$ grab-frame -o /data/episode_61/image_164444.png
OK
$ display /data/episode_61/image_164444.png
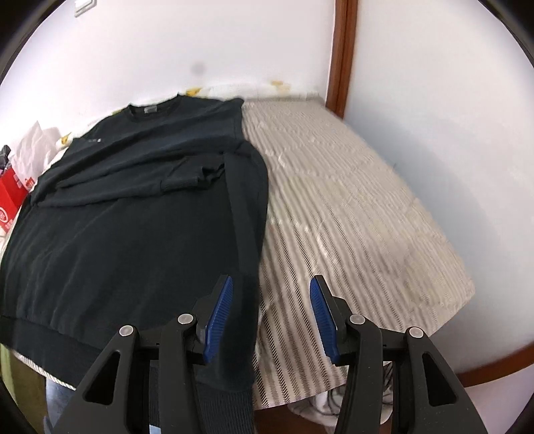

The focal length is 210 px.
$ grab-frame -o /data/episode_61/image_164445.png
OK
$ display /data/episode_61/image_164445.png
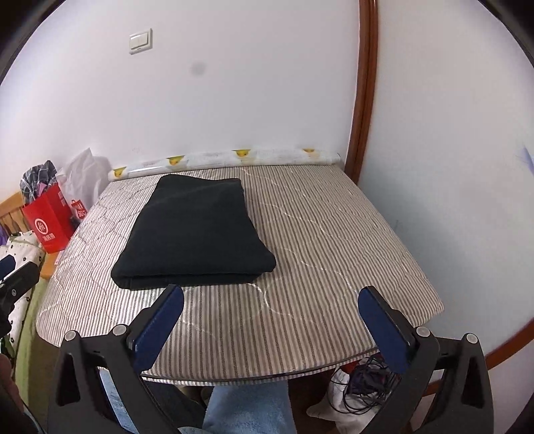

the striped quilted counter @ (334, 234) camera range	453 mm
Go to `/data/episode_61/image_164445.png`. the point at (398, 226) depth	590 mm
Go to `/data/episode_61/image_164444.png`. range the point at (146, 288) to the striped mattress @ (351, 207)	234 mm
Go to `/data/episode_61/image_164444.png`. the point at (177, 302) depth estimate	147 mm
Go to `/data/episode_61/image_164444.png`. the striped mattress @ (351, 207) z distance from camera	234 mm
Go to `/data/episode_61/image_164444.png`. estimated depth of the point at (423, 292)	160 mm
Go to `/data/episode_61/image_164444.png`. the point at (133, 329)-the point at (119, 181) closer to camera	the point at (133, 329)
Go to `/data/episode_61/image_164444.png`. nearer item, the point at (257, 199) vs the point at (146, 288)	the point at (146, 288)
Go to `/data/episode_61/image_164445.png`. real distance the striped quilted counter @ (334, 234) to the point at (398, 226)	314 mm
